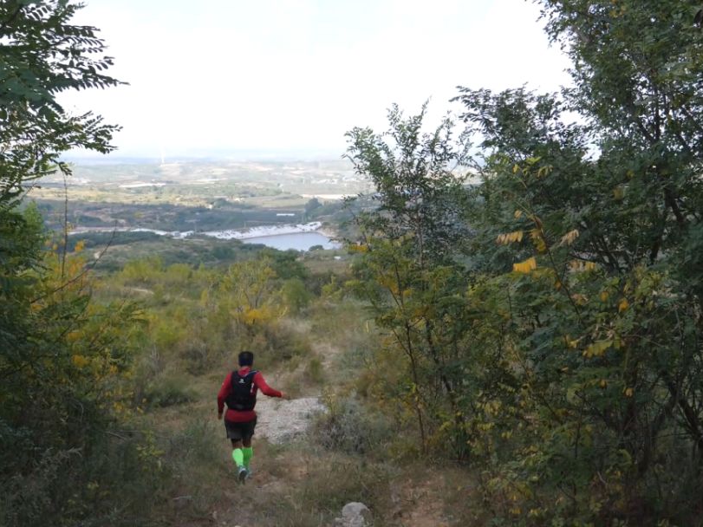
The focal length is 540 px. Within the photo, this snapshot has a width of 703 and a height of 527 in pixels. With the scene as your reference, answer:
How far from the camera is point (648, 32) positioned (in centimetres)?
403

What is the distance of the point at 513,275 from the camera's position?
404cm

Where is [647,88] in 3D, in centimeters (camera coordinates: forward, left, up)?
(457, -255, 150)

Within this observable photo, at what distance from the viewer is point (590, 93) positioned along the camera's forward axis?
4964 millimetres

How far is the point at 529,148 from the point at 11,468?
16.6 feet

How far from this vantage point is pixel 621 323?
3.23 metres

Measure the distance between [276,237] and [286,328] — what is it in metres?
45.1

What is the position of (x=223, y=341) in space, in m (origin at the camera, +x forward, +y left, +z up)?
(13.50, 3.16, -1.94)

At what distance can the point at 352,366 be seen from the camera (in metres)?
12.2

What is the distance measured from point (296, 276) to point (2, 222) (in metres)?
22.5

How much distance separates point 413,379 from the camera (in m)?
6.47

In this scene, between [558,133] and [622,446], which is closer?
[622,446]

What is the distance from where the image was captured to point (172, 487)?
5602mm

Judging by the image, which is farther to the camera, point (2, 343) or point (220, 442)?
point (220, 442)

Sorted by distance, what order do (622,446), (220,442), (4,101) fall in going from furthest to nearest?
(220,442), (622,446), (4,101)

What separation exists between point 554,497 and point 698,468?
111 cm

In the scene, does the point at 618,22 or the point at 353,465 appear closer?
the point at 618,22

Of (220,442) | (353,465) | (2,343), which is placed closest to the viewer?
(2,343)

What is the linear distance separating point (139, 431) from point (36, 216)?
10.3ft

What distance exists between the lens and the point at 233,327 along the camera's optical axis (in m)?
14.0

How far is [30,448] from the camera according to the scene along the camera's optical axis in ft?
13.5

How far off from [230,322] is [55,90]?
38.2ft

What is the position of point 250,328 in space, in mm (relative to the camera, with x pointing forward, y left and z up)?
(14068, 2604, -1665)
